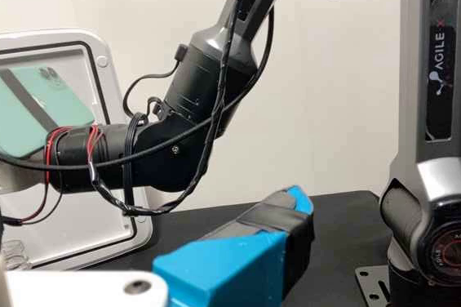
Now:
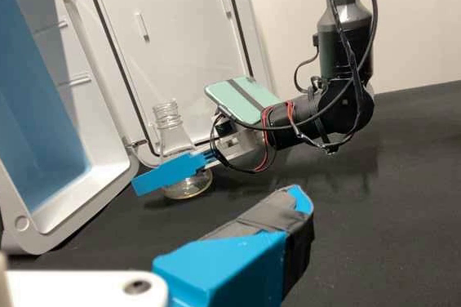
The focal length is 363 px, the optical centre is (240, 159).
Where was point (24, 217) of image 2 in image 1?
out of view
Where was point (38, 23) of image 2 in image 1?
out of view
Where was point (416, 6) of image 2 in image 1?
[289, 126]
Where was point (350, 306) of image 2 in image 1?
out of view
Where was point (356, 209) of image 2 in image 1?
out of view
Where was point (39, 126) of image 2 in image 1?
out of view
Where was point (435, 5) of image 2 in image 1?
[305, 127]
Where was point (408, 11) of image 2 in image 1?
[282, 130]
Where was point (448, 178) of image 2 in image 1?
out of view
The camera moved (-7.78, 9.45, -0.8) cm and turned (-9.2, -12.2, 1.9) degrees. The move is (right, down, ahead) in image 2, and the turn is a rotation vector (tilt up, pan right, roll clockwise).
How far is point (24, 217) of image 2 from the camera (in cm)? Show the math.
In image 1: out of view, so can't triangulate
Depth: about 44.3 cm
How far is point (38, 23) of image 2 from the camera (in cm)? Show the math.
In image 1: out of view, so can't triangulate
Depth: about 56.7 cm
